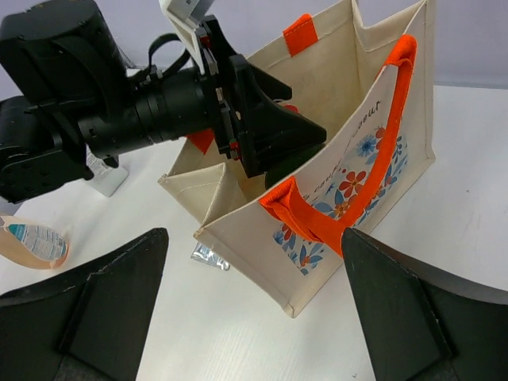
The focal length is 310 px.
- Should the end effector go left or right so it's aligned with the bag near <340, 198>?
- right
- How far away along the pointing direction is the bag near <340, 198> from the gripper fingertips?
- 13.8 centimeters
